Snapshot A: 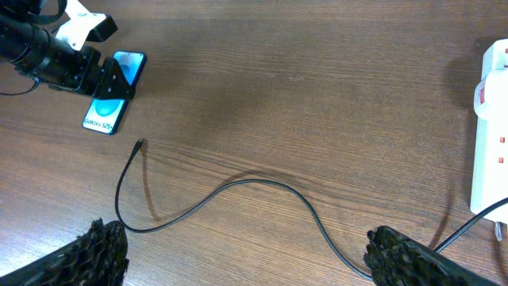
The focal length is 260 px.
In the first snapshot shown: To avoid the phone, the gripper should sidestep right.
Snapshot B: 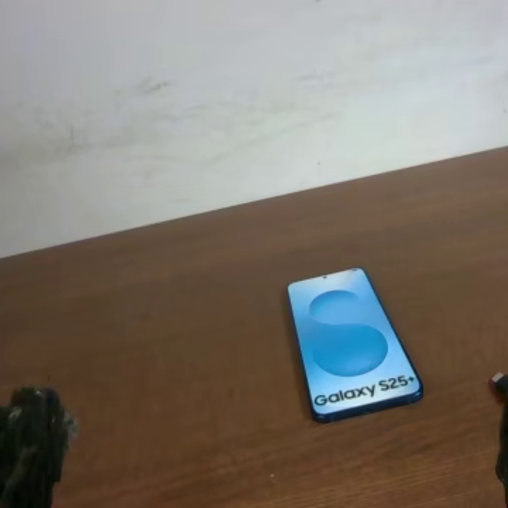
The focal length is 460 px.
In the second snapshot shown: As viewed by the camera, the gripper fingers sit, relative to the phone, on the left.
